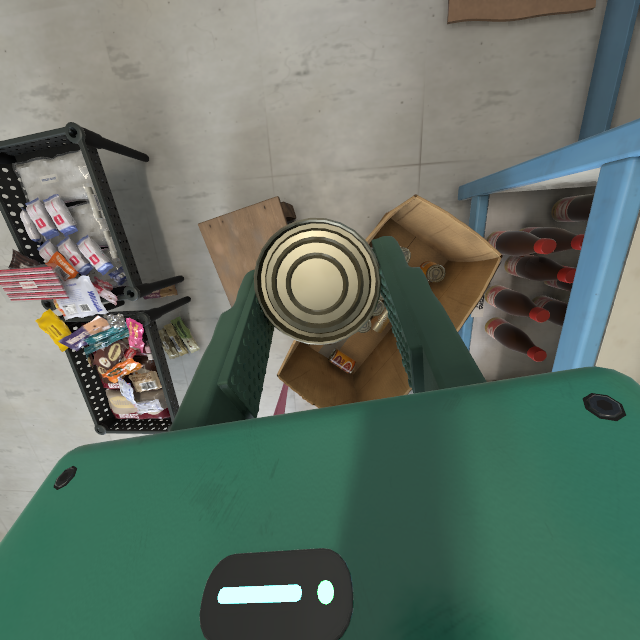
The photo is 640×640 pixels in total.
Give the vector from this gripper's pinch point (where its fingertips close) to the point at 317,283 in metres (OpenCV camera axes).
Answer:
(-0.002, 0.014, -0.030)

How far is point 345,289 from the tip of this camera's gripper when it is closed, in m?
0.035

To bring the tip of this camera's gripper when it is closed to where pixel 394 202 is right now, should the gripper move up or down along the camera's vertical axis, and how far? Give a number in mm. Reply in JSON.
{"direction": "up", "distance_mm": 325}

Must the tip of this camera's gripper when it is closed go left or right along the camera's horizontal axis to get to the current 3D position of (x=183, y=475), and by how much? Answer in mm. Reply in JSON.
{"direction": "left", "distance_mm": 25}

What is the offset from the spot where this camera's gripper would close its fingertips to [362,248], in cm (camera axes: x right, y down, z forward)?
(1.6, 0.1, -3.5)

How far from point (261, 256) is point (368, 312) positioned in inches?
1.96

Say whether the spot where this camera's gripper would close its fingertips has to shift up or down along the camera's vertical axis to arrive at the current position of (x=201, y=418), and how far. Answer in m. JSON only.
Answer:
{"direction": "down", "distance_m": 0.056}

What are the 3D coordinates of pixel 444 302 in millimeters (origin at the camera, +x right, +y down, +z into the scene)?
(327, -46, 710)

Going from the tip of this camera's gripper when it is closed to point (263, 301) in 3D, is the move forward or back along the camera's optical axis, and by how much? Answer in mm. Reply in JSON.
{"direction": "back", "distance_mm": 25}

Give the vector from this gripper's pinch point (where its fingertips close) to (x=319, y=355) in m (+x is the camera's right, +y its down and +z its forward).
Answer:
(-0.003, 0.158, 0.833)

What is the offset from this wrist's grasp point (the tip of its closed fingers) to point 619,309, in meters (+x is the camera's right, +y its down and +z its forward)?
(0.401, 0.015, 0.219)

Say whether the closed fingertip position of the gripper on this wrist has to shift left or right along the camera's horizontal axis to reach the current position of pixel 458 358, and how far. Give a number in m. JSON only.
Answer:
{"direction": "right", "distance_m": 0.032}

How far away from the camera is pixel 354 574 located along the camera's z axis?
0.032m

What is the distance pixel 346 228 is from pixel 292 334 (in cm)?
5.0

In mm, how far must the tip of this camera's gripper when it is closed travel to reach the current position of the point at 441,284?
736

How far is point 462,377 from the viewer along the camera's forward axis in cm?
6.0

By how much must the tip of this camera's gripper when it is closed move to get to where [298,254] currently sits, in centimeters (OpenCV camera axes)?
(-1.0, 0.3, -3.3)

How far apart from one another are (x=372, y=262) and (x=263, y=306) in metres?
0.049

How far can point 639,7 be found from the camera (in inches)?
22.81

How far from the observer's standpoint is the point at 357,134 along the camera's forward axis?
2.525 feet
